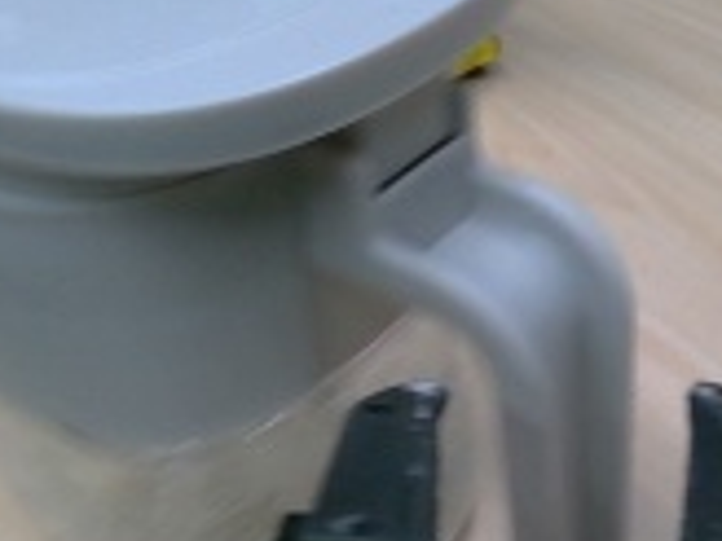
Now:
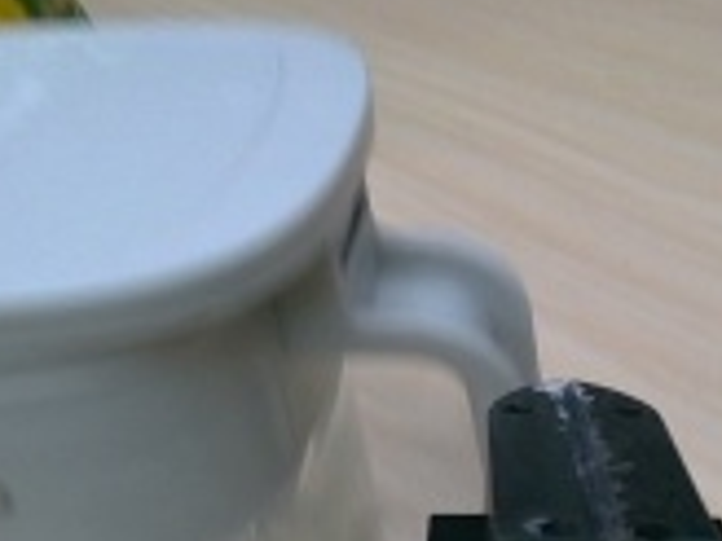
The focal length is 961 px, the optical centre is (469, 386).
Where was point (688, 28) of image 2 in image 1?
out of view
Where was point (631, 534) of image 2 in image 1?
on the gripper
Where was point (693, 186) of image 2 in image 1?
out of view
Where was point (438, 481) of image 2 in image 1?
out of view
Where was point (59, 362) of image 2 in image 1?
moved
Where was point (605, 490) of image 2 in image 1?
on the gripper
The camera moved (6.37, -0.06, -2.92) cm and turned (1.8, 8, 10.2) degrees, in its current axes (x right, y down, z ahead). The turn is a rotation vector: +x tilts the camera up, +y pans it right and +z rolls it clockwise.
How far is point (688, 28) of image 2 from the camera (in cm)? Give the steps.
Same point in image 1: out of view, so can't triangulate
Depth by eye ≈ 41.9 cm
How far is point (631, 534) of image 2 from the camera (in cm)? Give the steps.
Same point in image 1: it moves with the camera, so can't triangulate
Depth by eye ≈ 7.8 cm
